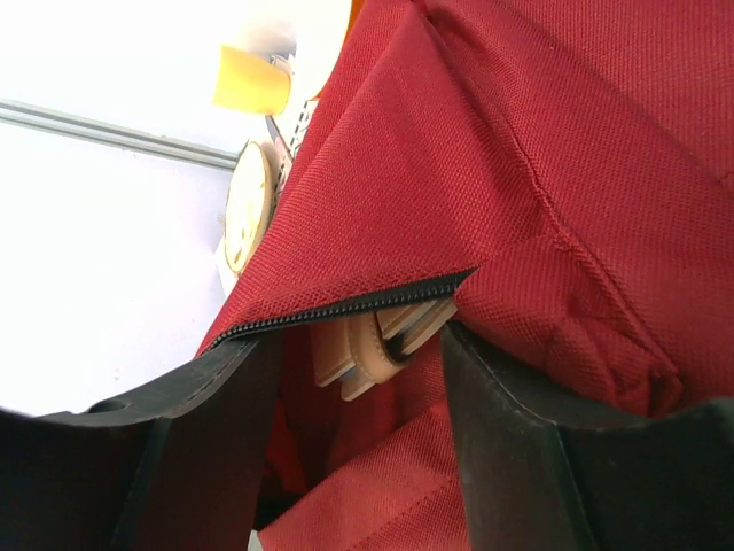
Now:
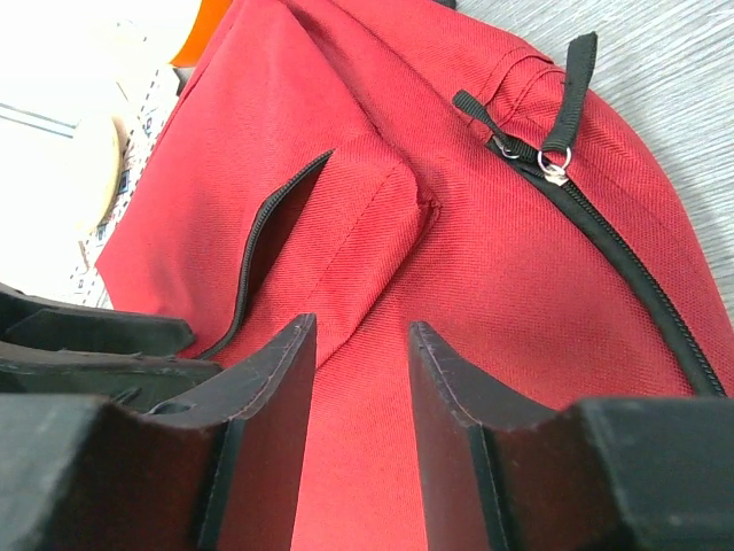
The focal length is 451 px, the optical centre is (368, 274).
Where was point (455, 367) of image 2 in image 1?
on the gripper
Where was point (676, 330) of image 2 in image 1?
out of view
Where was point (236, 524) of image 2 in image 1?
on the gripper
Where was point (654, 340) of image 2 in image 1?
out of view
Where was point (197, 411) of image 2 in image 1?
on the gripper
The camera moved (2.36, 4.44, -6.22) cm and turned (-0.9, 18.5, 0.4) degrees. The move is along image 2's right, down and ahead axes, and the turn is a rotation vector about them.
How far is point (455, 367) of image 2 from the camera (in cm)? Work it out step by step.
Match in image 1: it moves with the camera, so can't triangulate
Depth by eye ≈ 10.0 cm
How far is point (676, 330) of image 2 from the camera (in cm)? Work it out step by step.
Match in image 1: out of view, so can't triangulate
Depth by eye ≈ 14.1 cm
